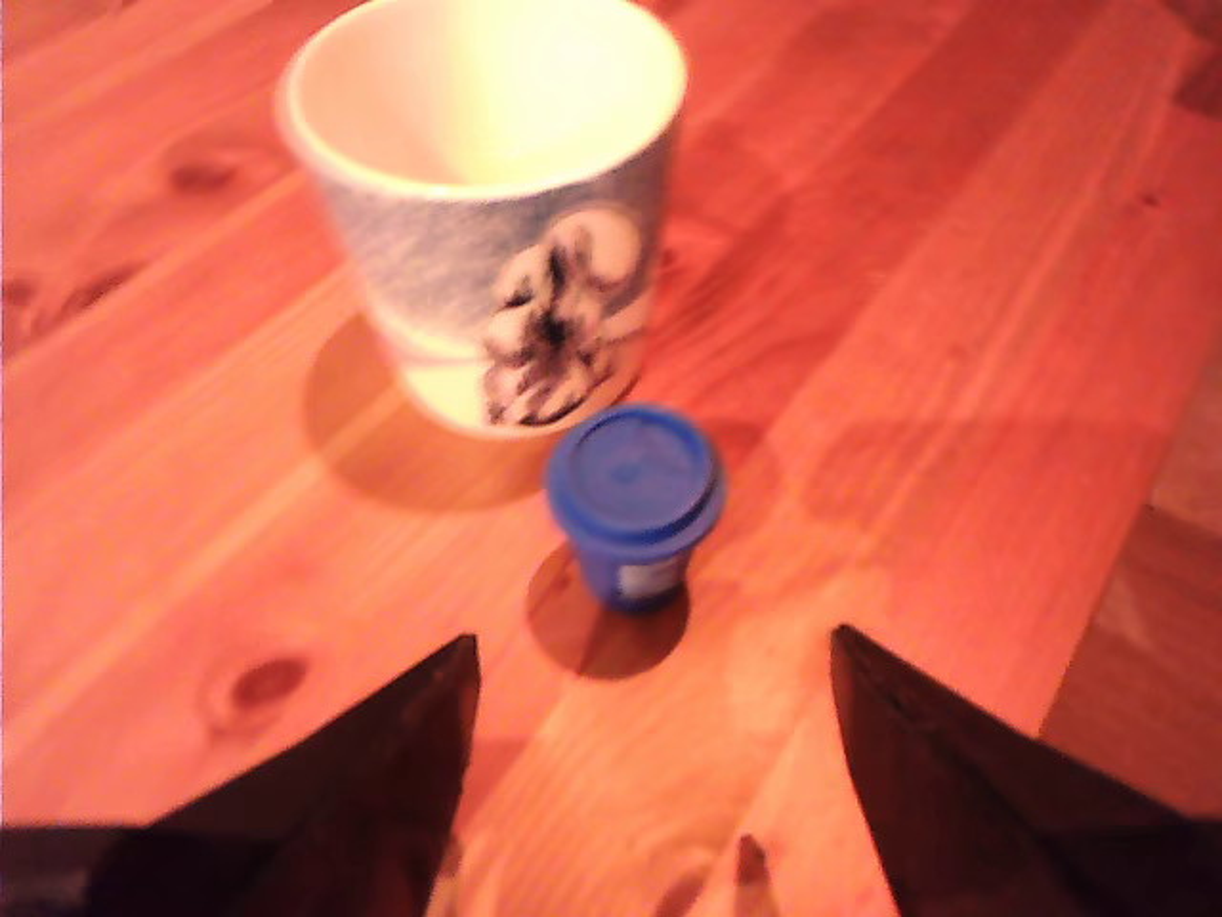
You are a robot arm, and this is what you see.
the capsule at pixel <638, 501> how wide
3.5 cm wide.
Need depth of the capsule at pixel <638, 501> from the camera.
Around 16.7 cm.
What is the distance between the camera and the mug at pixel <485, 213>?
I'd say 16.1 cm.
